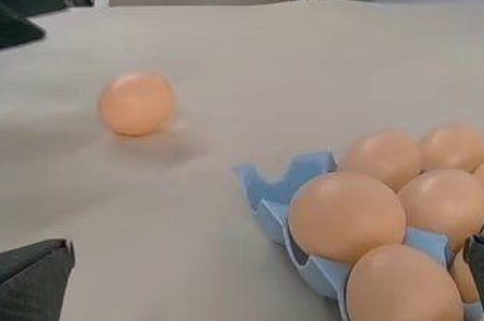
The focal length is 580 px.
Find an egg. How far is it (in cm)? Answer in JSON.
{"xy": [136, 102], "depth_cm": 37.2}
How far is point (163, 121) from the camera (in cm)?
38.7
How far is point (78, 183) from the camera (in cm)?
32.8
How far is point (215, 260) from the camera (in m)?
0.277
